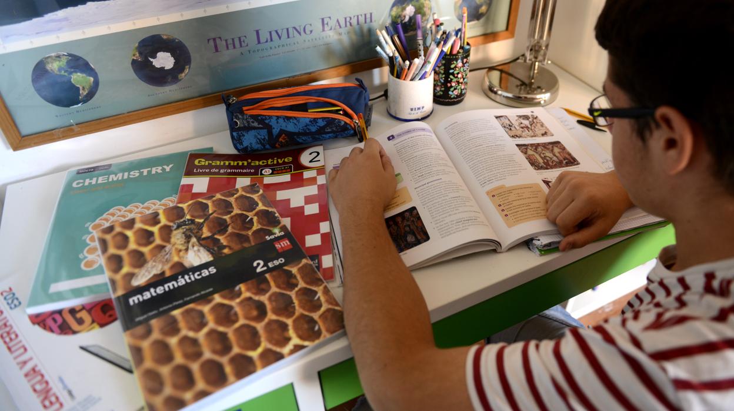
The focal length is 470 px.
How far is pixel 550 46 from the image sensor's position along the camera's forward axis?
1.29 meters

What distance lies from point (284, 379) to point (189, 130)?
63 cm

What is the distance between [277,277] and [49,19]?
1.95ft

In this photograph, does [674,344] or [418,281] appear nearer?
[674,344]

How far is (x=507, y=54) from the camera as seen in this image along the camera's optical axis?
50.2 inches

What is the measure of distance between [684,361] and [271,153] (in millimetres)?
758

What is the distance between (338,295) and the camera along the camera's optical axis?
0.70 metres

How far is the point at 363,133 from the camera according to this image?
978 millimetres

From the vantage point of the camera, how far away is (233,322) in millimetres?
630

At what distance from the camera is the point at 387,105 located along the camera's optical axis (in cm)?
109

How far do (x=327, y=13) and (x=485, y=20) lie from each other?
1.36 feet

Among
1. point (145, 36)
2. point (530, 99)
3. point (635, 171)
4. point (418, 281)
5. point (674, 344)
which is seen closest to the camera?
point (674, 344)

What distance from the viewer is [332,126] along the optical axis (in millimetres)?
950

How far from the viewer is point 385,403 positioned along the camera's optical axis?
0.58m

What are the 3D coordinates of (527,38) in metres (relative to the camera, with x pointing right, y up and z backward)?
(0.40, 0.41, -1.18)

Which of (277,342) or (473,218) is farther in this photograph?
(473,218)

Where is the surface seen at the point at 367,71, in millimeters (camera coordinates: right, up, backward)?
(2, 315, -1119)

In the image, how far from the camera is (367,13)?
1.03 meters

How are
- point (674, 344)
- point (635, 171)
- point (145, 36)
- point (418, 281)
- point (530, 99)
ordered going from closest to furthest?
point (674, 344)
point (635, 171)
point (418, 281)
point (145, 36)
point (530, 99)

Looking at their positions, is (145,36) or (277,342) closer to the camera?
(277,342)

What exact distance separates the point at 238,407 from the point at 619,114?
609mm

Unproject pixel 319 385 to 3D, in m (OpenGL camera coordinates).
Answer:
(-0.07, -0.26, -0.68)

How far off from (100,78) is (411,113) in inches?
24.3
